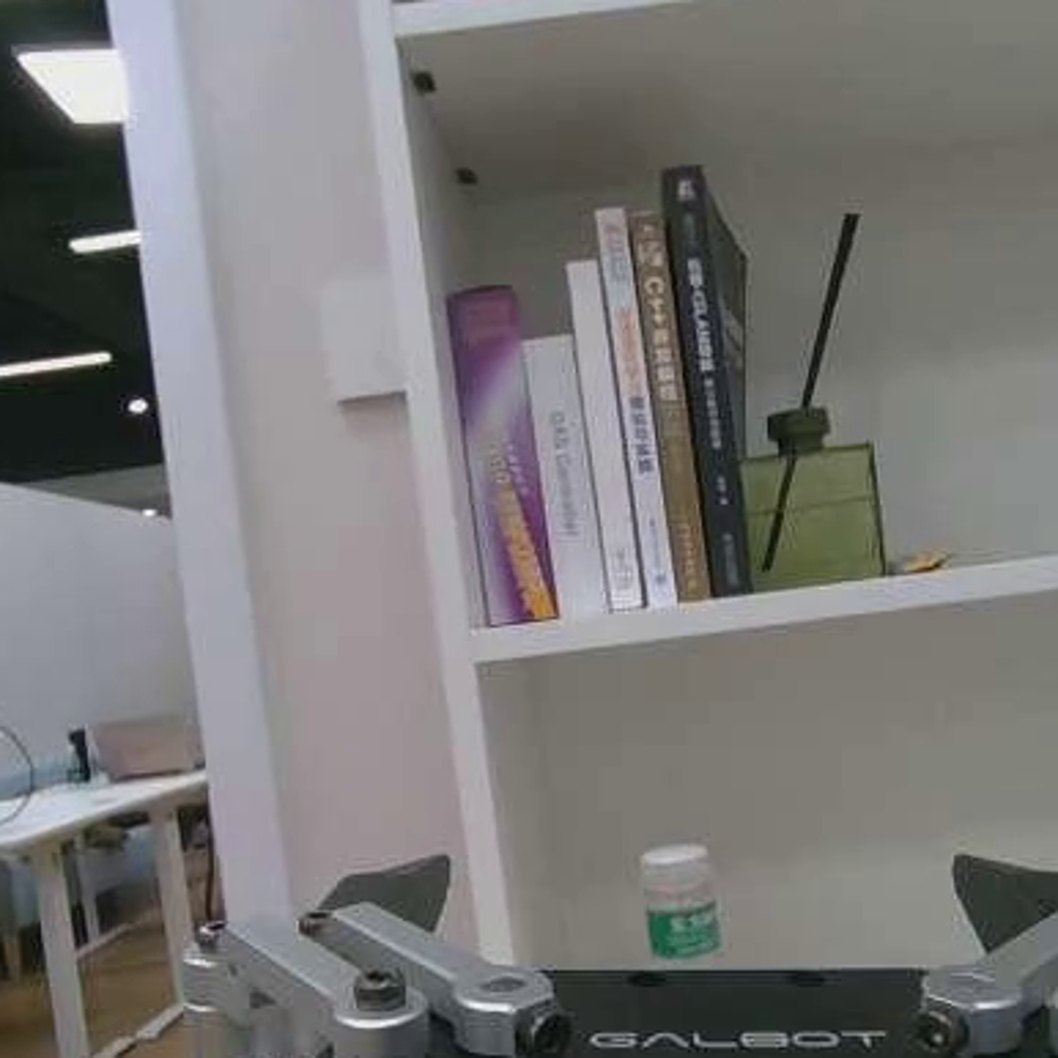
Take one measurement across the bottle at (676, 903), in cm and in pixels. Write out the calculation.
True size ≈ 3.9 cm
Endpoints: (648, 907), (716, 899)
Apparent size = √((716 - 648)² + (907 - 899)²) = 68 px
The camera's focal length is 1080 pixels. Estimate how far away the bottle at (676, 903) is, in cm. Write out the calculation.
Distance = focal length · true size / apparent size = 1080 · 3.9 / 68 = 61.9 cm
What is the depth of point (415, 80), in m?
0.635
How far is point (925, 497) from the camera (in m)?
0.826
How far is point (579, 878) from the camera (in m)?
0.837
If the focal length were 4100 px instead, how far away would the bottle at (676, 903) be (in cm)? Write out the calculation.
Distance = focal length · true size / apparent size = 4100 · 3.9 / 68 = 235.1 cm
